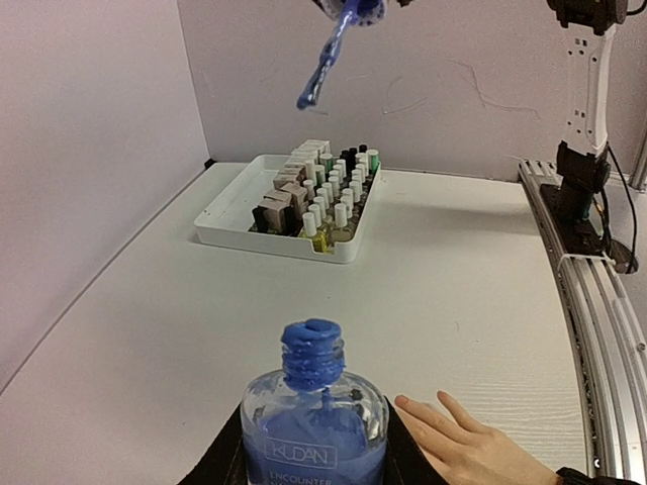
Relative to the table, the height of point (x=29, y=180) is 19.9 cm.
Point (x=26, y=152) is 23.8 cm above the table.
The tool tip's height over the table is 22.5 cm.
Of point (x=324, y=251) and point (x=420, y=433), point (x=420, y=433) is higher.
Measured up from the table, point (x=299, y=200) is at 5.9 cm.
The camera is 32.3 cm above the table.
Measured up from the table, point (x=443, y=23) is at 29.7 cm.
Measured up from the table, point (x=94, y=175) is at 13.7 cm.
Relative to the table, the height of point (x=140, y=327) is 0.0 cm.
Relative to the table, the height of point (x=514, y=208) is 0.0 cm.
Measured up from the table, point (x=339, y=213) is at 6.0 cm.
